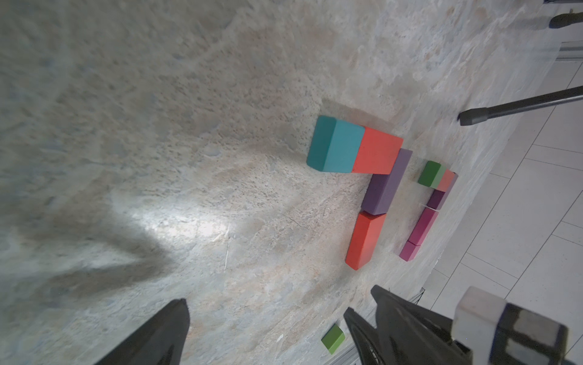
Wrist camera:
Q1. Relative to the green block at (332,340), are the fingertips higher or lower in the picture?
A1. higher

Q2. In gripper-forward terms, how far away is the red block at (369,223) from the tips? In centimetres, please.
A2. 9.7 cm

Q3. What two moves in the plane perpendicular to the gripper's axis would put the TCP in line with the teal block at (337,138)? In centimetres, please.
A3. right: 3.1 cm; up: 6.0 cm

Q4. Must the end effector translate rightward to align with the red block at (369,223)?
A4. yes

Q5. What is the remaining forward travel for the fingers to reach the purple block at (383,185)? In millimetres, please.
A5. 100 mm

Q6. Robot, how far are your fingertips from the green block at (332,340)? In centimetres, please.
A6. 23.6 cm

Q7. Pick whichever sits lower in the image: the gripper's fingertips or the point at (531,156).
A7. the gripper's fingertips

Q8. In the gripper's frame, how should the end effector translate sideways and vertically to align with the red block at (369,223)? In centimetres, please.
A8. right: 8.2 cm; down: 2.5 cm

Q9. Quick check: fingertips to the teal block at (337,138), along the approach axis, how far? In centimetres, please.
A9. 5.6 cm

